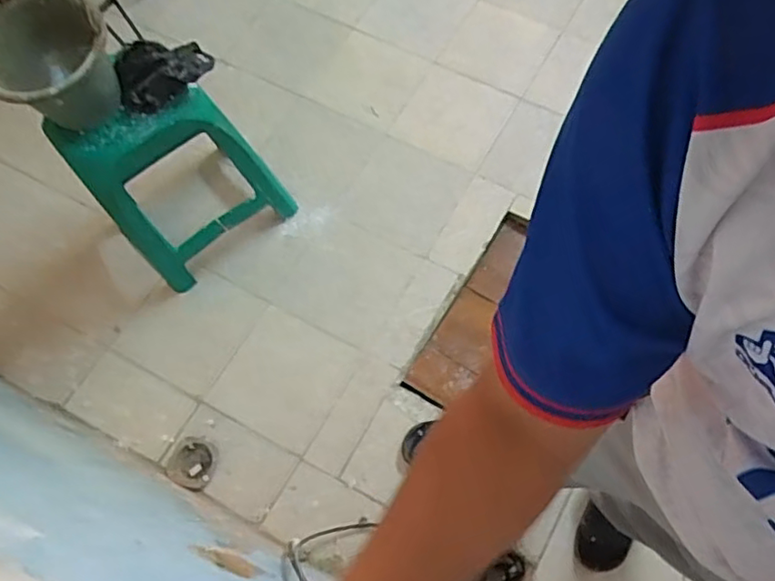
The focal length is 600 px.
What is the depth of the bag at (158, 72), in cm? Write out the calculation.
Opposite edges: (114, 66), (214, 66)
Physical size ≈ 22.0 cm
Apparent size = 214 - 114 = 100 px
Distance from the camera = focal length × physical size / apparent size = 600 × 22.0 / 100 = 132.0 cm
